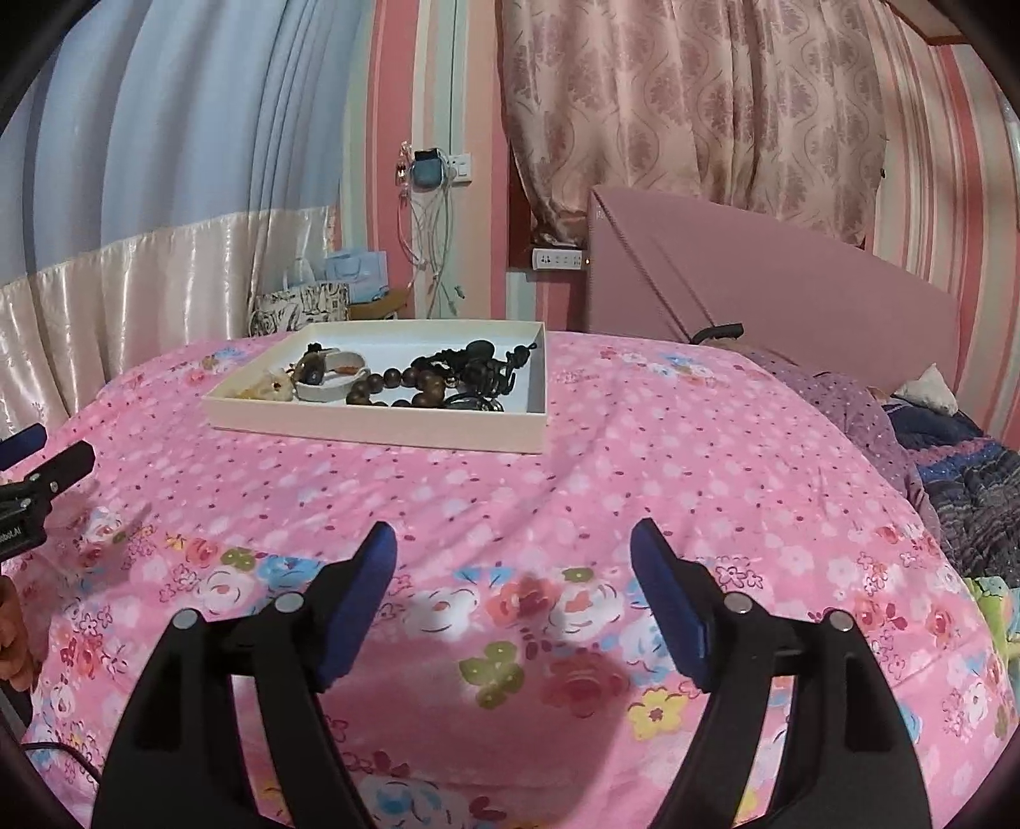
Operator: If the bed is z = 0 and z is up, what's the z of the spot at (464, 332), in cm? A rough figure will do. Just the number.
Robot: 2
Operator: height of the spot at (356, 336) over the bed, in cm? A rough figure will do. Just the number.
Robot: 2
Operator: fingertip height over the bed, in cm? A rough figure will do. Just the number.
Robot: 6
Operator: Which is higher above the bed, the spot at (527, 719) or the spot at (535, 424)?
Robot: spot at (535, 424)
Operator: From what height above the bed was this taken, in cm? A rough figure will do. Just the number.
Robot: 16
